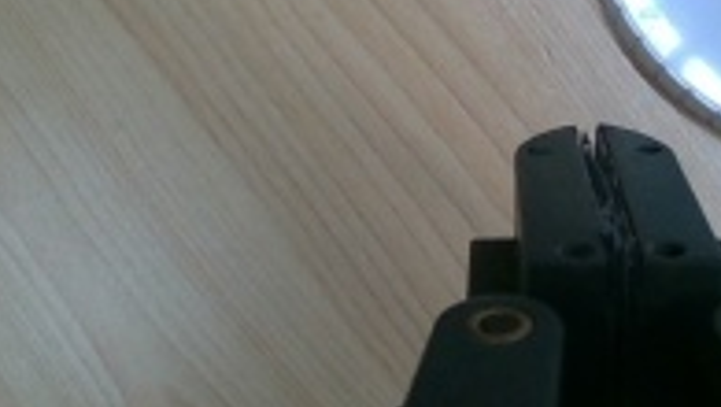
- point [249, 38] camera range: 25.2 cm.
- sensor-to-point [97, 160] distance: 26.4 cm.
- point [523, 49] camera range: 23.0 cm.
